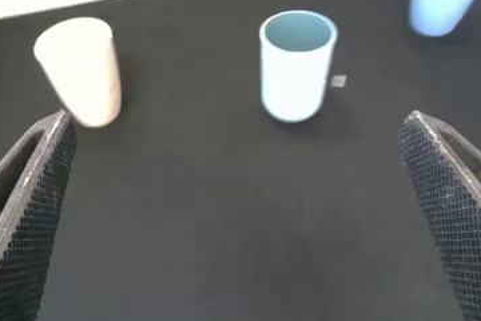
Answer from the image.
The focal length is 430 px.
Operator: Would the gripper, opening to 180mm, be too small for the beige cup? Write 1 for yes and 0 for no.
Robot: 0
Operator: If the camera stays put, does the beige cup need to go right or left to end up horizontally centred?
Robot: right
